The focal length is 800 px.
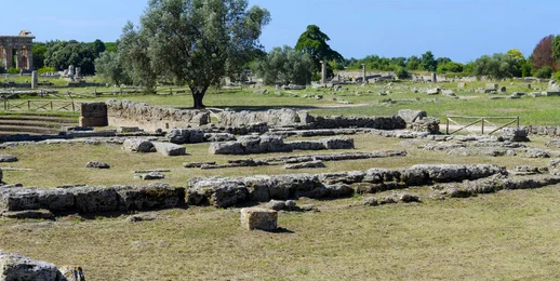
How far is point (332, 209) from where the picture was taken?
641 inches

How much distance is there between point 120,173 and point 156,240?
764 cm

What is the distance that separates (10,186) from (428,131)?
21003 millimetres

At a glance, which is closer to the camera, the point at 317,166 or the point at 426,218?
the point at 426,218

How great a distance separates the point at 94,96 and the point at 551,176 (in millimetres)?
45808

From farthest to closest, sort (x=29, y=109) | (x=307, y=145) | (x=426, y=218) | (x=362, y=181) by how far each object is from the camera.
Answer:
1. (x=29, y=109)
2. (x=307, y=145)
3. (x=362, y=181)
4. (x=426, y=218)

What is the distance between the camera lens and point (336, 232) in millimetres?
14263

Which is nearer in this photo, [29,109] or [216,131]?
[216,131]

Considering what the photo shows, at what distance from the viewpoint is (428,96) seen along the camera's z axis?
62.2 m

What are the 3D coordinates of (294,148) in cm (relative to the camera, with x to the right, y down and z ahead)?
(48, 27, 2652)

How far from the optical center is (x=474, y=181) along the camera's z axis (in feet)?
63.1

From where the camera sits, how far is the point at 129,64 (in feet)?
169

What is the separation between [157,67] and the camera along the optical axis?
48454mm

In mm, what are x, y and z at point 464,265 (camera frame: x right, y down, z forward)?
(2818, 1909, 12251)

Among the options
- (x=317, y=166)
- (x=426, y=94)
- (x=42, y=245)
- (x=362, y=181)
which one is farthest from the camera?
(x=426, y=94)

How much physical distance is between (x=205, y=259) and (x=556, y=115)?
33.2 metres

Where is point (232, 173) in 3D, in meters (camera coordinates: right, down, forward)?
(-1.21, 0.85, 20.55)

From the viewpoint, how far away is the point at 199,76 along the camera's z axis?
4816 cm

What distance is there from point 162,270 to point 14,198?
4682 mm

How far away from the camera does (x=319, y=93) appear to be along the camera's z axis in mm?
67924

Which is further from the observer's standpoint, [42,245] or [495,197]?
[495,197]

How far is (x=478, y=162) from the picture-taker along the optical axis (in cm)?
2330

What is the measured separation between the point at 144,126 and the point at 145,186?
2482 cm
